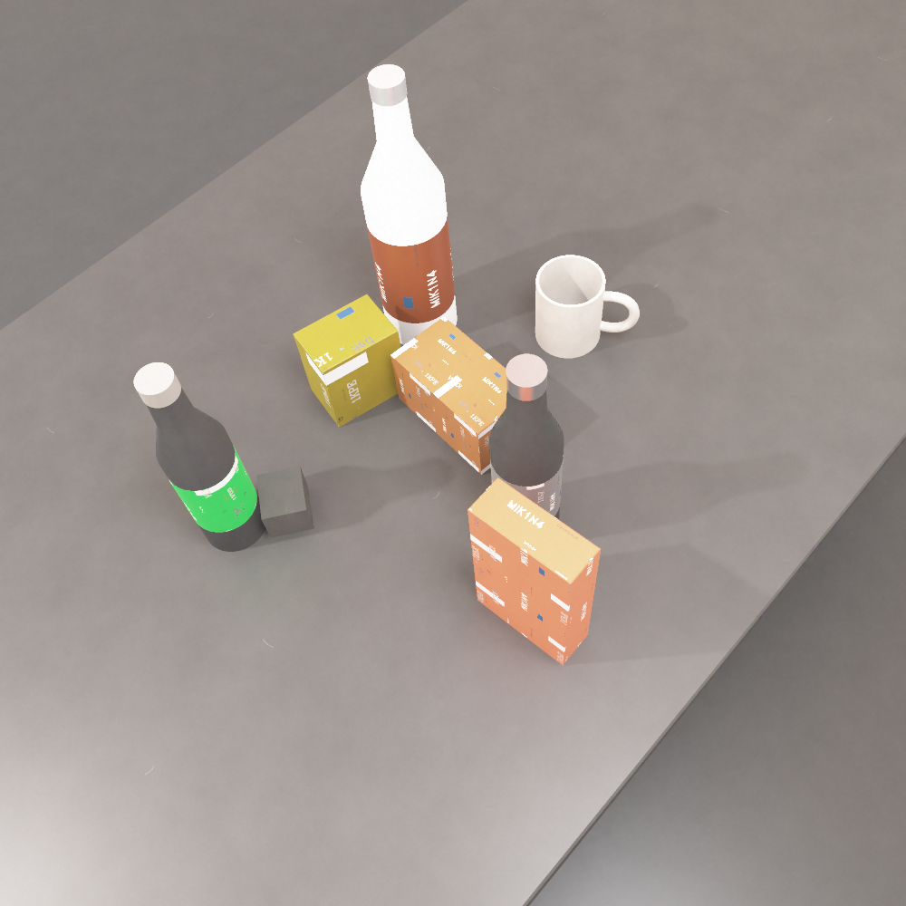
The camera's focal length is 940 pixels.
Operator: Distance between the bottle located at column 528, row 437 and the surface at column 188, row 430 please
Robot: About 26.4 centimeters
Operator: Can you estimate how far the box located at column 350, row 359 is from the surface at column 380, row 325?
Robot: About 4.5 centimeters
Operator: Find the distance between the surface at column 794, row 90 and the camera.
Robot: About 116.1 centimeters
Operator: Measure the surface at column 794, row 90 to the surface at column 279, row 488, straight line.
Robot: About 80.9 centimeters
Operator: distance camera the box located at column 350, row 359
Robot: About 87.2 centimeters
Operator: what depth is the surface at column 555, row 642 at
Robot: About 76.7 centimeters
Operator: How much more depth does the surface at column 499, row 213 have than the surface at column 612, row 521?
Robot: About 21.7 centimeters
